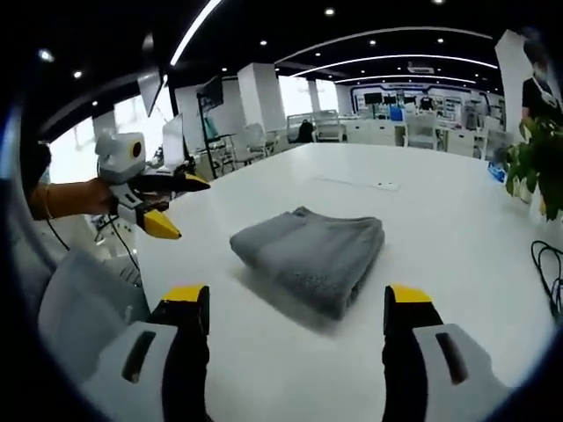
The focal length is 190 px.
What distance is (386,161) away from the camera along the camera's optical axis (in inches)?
26.03

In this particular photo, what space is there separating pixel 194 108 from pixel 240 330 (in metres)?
5.406

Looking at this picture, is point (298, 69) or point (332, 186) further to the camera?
point (298, 69)

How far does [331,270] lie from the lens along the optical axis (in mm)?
195

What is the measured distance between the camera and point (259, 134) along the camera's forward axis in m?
3.447

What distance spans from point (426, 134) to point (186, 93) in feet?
17.923

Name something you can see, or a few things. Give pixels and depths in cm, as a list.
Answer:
- folded towel (312, 251): 23.1 cm

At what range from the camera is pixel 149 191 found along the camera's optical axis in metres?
0.223

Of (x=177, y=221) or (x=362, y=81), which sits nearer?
(x=177, y=221)

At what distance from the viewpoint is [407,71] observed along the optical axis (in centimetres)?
423.5

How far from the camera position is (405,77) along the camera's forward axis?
14.565 ft

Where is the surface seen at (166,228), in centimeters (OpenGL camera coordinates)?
(-11.6, -2.2, -14.5)

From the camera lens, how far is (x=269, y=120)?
438.4cm

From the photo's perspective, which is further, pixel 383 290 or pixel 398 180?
pixel 398 180

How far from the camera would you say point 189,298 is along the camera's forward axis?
7.9cm

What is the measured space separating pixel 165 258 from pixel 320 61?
20.196 feet

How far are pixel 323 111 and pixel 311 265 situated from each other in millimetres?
3127

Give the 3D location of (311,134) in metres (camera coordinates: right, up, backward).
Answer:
(0.324, 1.072, -2.709)
